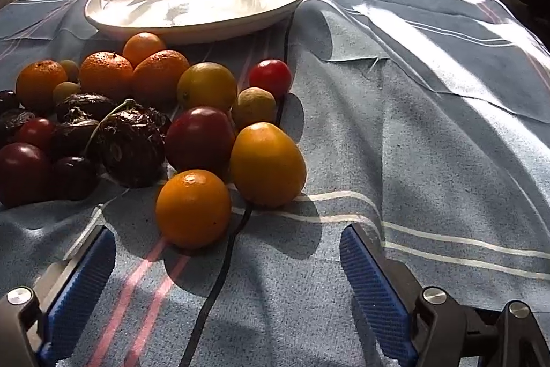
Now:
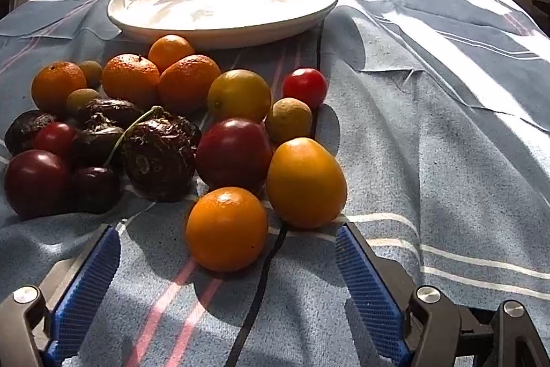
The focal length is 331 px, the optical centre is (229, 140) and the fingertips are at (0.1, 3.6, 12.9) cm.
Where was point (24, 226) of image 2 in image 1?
[8, 214]
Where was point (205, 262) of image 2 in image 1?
[173, 239]
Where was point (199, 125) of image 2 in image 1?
[170, 116]
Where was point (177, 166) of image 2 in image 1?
[148, 153]
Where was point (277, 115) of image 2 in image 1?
[241, 103]
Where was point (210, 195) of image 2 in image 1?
[176, 177]
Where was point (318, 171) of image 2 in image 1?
[275, 152]
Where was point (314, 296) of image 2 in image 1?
[274, 268]
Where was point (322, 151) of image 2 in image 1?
[281, 134]
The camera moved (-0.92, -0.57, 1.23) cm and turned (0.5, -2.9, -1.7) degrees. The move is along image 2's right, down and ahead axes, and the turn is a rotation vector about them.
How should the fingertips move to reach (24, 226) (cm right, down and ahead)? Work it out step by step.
Match in image 1: (8, 214)
Lens distortion: too large to triangulate
Depth by eye ≈ 13.5 cm
Right of the camera ≈ -10.0 cm
Down from the camera ≈ 4.2 cm
Offset = (right, down, depth) - fingertips = (-10.0, 4.2, 13.5) - (0.1, 3.6, 12.9) = (-10.1, 0.6, 0.6) cm
Between the fingers? no
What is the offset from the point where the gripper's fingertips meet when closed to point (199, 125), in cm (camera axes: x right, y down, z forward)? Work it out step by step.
Match in image 1: (170, 116)
Lens distortion: too large to triangulate
Depth by eye ≈ 21.2 cm
Right of the camera = (x - centre x) · depth / focal length = (199 - 229) · 21.2 / 331 = -1.9 cm
Down from the camera = (y - centre y) · depth / focal length = (125 - 140) · 21.2 / 331 = -1.0 cm
Offset = (right, down, depth) - fingertips = (-1.9, -1.0, 21.2) - (0.1, 3.6, 12.9) = (-2.0, -4.6, 8.3) cm
Between the fingers? no
